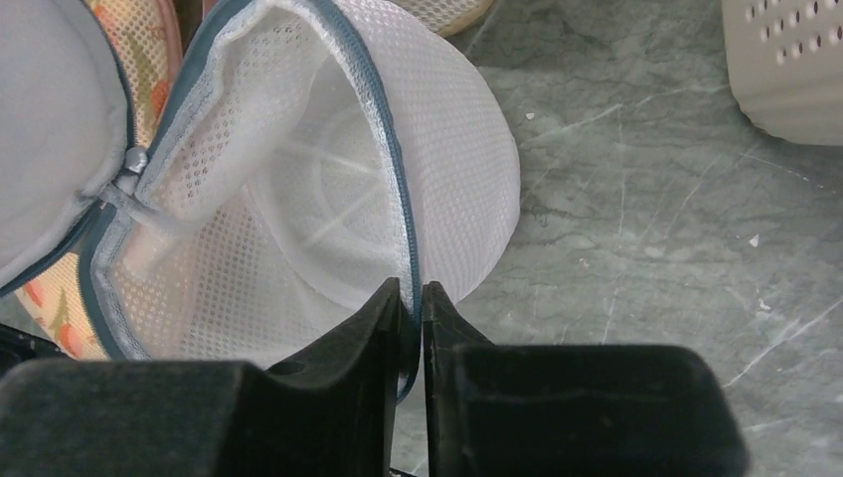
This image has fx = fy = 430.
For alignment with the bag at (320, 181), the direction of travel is left.
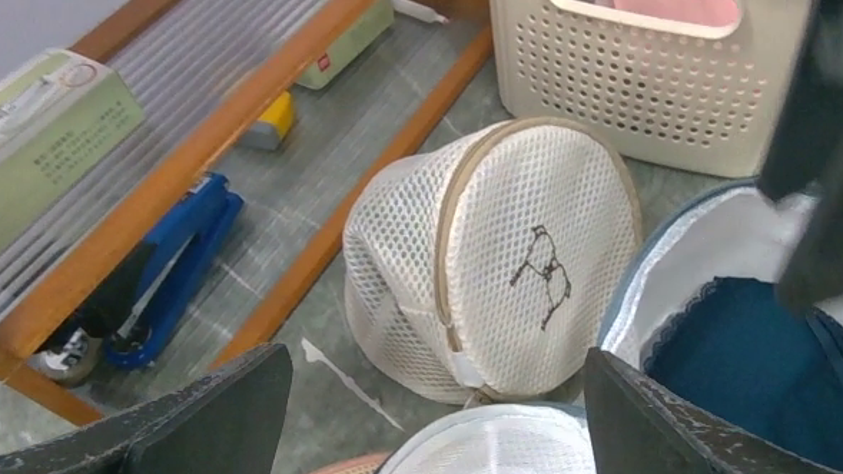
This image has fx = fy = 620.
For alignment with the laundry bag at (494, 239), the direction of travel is right.
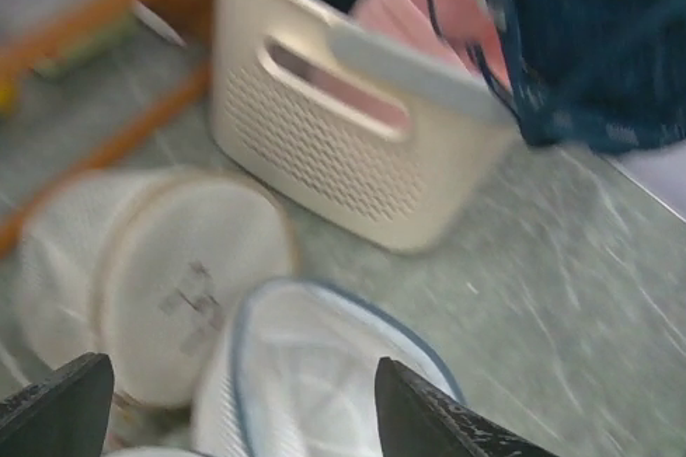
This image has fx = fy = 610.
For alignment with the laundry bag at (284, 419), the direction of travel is right.
